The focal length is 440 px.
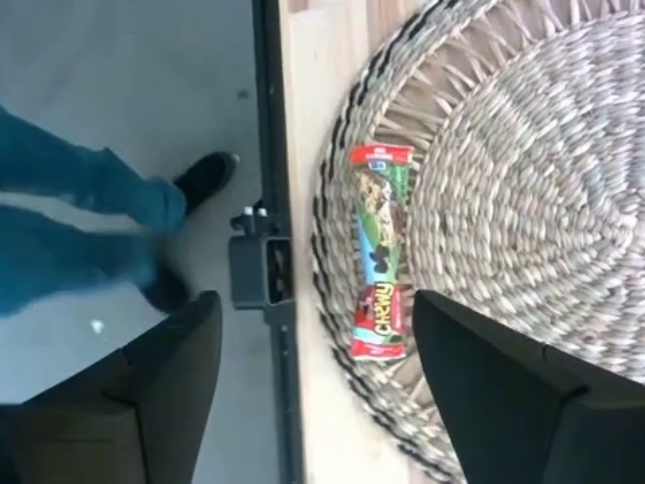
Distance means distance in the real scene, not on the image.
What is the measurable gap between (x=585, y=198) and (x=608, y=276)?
0.046 meters

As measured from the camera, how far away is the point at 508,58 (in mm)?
274

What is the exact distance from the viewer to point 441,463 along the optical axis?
0.282 metres

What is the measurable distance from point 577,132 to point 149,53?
4.348 feet

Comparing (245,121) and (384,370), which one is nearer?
(384,370)

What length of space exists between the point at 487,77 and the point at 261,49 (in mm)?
159

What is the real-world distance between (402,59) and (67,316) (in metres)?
1.408

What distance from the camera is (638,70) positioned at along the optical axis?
257mm

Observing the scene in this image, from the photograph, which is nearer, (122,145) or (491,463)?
(491,463)

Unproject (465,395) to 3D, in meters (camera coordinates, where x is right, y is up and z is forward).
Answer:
(0.027, -0.030, 0.086)

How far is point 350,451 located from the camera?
300 mm

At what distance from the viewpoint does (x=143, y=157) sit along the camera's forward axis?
50.55 inches

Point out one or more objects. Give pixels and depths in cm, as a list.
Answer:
- red-ended granola bar [382, 250]: 26.8 cm

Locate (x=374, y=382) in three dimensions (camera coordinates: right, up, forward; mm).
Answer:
(34, -93, 293)

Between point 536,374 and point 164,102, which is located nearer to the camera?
point 536,374

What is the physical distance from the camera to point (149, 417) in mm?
59

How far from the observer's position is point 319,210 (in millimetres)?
303

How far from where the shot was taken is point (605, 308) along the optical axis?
0.852 ft
